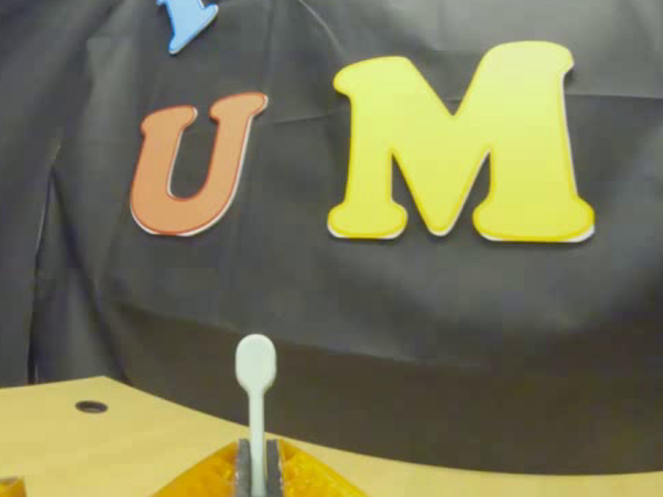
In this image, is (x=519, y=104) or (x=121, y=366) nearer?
(x=519, y=104)

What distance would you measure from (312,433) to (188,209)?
19.85 inches

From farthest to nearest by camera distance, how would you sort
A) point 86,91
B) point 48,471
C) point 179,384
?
point 86,91
point 179,384
point 48,471

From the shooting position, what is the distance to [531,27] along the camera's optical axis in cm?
55.4

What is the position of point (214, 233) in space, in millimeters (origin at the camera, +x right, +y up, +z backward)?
(-205, 30, -746)

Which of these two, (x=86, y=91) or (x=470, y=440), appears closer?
(x=470, y=440)

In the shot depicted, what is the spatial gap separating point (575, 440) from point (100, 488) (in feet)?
1.947

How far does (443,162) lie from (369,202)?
125 millimetres

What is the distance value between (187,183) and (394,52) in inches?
18.74

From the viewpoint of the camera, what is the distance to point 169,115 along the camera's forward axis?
0.879 metres

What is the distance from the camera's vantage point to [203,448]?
0.551 meters

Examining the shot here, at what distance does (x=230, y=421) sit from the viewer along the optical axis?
0.661 metres

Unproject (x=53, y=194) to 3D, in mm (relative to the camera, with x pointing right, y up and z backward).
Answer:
(-712, 163, -956)

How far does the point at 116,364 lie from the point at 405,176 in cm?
70.3

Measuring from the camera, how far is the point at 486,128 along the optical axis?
22.36 inches

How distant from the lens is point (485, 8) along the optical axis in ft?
1.946

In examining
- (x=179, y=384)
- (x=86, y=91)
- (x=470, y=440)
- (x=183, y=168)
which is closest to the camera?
(x=470, y=440)

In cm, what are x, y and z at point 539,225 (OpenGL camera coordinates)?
(27.1, 3.3, -51.8)

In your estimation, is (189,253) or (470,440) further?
(189,253)

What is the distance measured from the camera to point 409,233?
0.595m

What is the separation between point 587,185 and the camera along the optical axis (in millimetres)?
494

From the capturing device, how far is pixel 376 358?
0.572 m

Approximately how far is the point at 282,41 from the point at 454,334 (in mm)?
690
